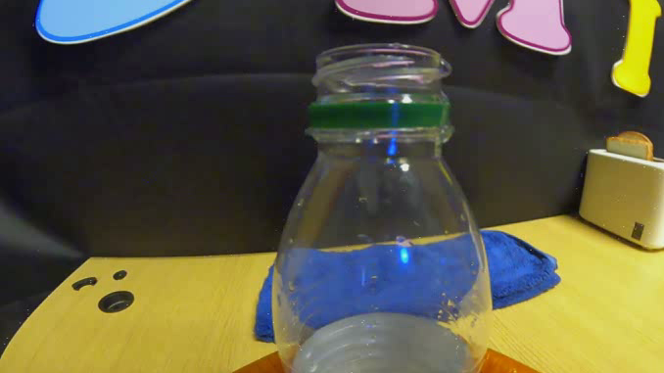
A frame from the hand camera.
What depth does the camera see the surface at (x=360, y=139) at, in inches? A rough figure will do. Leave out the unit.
3
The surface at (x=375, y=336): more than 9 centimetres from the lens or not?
No.
